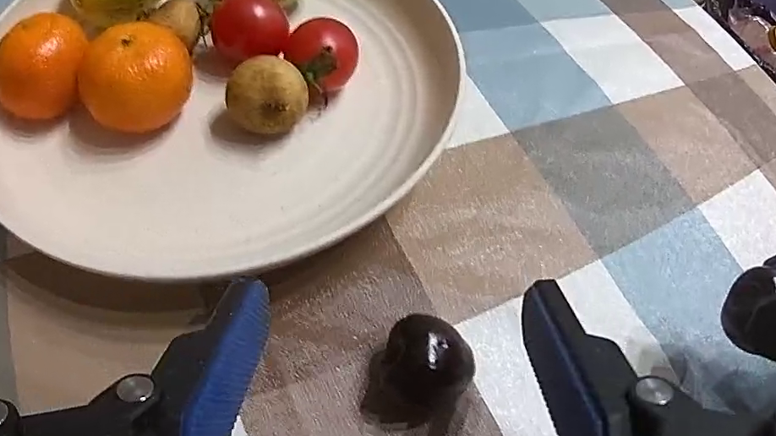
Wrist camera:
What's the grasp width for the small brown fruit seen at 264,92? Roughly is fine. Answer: approx. 3 centimetres
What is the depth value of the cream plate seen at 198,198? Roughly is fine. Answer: approx. 18 centimetres
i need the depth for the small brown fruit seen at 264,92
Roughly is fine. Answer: approx. 19 centimetres
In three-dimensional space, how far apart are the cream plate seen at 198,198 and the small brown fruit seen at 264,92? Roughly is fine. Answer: approx. 5 centimetres
